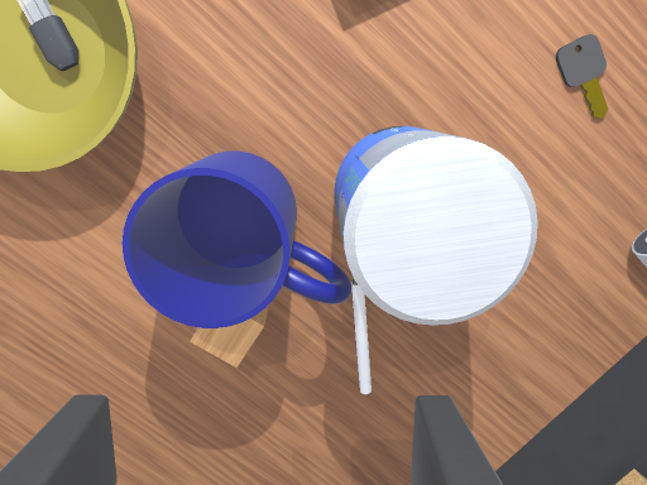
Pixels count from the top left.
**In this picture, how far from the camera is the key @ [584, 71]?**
About 27.7 cm from the camera.

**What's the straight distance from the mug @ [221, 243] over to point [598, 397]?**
I'd say 102.5 cm.

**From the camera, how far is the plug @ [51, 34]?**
Estimated at 25.7 cm.

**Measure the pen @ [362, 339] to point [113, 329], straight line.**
It's about 15.5 cm.

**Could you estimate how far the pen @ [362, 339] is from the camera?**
Roughly 31.2 cm from the viewpoint.

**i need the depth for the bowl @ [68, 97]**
I'd estimate 27.6 cm.

